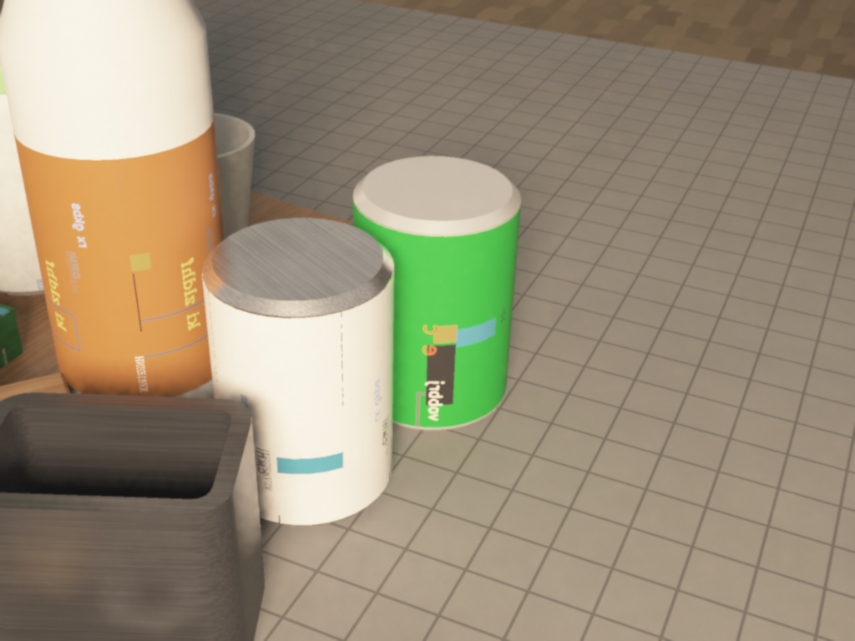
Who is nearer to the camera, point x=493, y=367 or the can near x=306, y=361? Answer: can near x=306, y=361
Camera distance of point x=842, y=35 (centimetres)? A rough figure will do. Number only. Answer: 360
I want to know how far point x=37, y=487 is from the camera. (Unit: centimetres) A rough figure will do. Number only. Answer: 40
